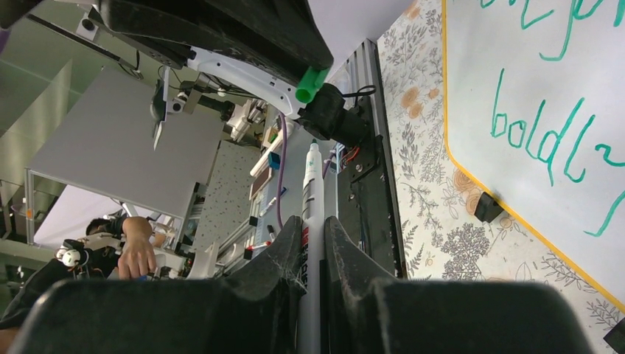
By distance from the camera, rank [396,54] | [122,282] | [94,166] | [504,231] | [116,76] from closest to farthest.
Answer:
[122,282] < [504,231] < [396,54] < [94,166] < [116,76]

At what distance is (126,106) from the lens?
238.4 centimetres

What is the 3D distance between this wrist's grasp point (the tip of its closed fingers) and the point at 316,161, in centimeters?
3.1

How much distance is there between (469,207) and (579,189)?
0.521ft

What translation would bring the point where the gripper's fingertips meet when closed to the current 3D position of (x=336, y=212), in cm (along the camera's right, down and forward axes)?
(4.1, 4.3, 46.1)

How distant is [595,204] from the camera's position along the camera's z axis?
0.695ft

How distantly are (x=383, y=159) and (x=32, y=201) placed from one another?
9.813 feet

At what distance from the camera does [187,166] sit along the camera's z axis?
244.9 cm

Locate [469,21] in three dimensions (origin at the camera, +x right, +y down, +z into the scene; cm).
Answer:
(13.5, -13.9, 27.6)

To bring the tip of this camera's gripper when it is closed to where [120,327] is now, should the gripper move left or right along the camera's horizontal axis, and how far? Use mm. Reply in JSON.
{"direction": "left", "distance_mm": 18}

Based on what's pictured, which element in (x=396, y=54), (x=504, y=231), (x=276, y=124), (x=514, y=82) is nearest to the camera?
(x=514, y=82)

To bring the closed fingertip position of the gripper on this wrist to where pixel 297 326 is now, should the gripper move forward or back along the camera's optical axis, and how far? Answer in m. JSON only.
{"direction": "back", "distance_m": 0.055}

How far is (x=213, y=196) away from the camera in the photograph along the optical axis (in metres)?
2.422

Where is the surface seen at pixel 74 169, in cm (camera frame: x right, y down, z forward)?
(-155.5, -6.9, 203.7)

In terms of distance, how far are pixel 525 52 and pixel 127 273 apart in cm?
98.4

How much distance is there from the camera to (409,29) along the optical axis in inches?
25.28

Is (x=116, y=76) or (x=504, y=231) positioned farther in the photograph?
(x=116, y=76)

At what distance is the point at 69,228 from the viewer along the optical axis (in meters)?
2.738

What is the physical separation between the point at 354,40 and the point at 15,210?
4.845m

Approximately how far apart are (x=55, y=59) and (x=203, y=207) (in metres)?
2.028

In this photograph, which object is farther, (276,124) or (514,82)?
(276,124)

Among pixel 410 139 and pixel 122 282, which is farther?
pixel 410 139

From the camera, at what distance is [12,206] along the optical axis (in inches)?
149.34

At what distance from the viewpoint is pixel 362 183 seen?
577 millimetres

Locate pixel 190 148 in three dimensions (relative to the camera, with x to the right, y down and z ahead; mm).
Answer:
(-990, -253, 2519)

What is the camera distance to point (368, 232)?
51.5 centimetres

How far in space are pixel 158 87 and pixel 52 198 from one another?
2686 millimetres
